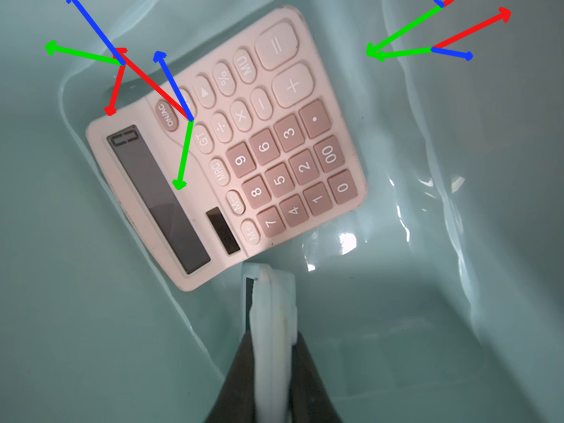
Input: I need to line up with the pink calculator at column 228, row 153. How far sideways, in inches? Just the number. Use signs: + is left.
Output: 1.2
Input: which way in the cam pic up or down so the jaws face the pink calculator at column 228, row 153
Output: up
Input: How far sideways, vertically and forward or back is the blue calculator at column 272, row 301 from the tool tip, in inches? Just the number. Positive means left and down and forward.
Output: (0.0, -1.1, -0.2)
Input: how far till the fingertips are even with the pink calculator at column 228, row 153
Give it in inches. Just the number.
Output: 3.2
